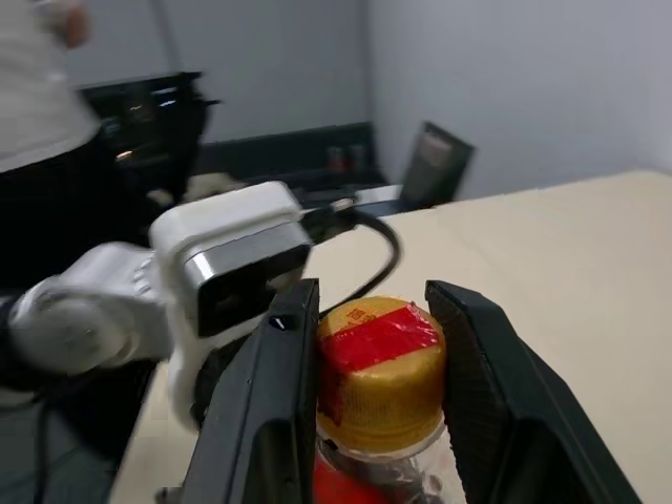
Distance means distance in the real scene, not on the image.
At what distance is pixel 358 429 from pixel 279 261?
2.60 inches

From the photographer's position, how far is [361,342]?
8.4cm

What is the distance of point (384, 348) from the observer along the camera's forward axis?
0.270 ft

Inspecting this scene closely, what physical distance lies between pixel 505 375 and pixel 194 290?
92 millimetres

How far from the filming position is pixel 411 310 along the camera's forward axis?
0.091 metres

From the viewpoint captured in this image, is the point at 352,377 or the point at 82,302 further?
the point at 82,302

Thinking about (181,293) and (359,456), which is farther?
(181,293)

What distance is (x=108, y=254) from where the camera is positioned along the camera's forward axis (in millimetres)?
240

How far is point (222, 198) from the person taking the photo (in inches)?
5.42

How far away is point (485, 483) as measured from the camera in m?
0.068

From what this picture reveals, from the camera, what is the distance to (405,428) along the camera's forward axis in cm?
8.1

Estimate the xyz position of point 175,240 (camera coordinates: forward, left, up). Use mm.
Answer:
(126, 47, 4)

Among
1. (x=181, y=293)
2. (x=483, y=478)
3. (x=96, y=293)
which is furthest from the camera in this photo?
(x=96, y=293)

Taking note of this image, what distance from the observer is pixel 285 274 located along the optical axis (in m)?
0.142

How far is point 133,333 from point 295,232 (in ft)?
0.473

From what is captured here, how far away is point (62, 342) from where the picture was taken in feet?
0.745

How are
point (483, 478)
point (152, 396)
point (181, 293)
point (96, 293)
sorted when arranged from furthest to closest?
point (152, 396)
point (96, 293)
point (181, 293)
point (483, 478)

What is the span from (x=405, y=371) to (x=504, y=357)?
18mm

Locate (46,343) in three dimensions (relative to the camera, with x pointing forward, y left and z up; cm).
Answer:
(22.6, 15.7, -5.0)

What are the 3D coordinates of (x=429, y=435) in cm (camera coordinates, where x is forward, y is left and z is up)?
(8.5, -2.0, -3.7)

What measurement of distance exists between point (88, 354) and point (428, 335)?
221 millimetres

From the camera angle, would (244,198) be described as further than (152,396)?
No
